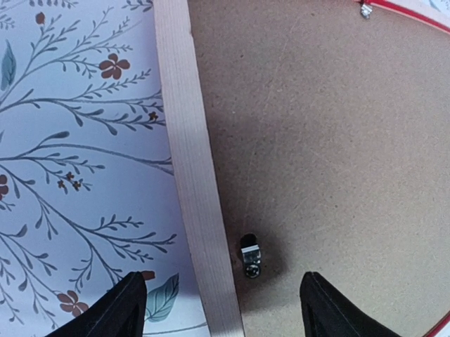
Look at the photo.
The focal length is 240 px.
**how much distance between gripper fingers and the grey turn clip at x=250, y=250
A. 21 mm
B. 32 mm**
A

